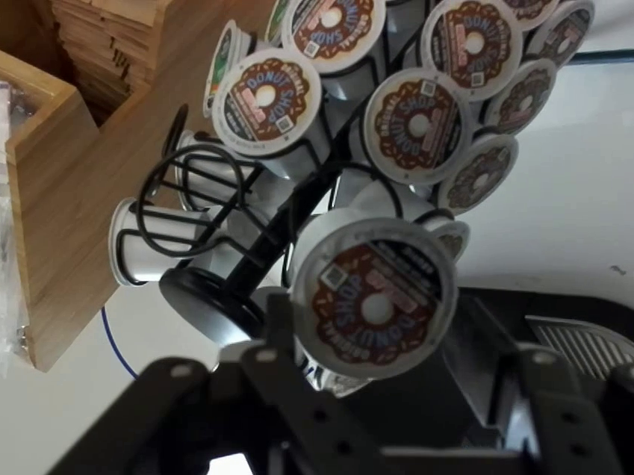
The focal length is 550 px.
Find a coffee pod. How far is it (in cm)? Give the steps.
Pixel: (267, 122)
Endpoints: (223, 80), (328, 135)
Size in pixels = √((328 - 223)² + (135 - 80)²) = 119 px
Real size ≈ 5.4 cm
Depth = focal length · real size / size in pixels = 550 · 5.4 / 119 = 25.0 cm
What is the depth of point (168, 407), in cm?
10.4
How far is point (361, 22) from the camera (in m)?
0.252
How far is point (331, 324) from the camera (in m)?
0.158
